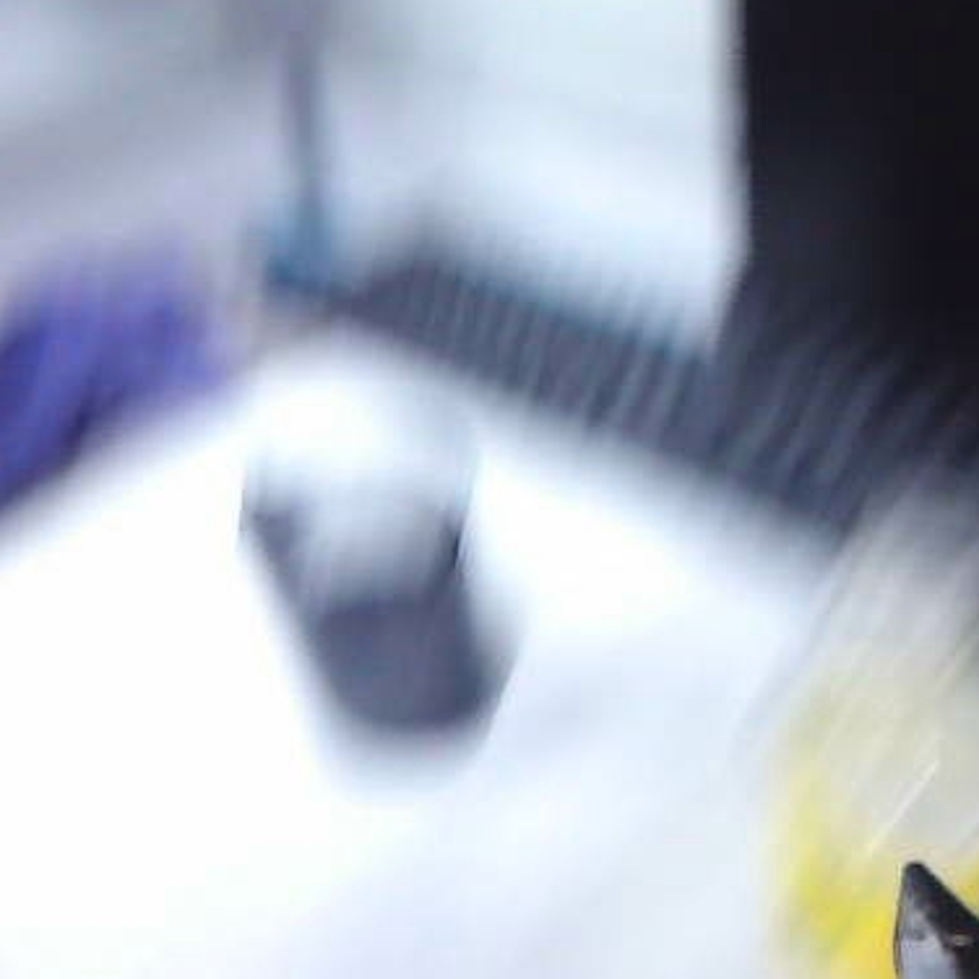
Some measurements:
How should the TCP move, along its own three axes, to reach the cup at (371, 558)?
0.056 m left, 0.157 m down, 0.242 m forward.
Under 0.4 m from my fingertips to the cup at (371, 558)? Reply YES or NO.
YES.
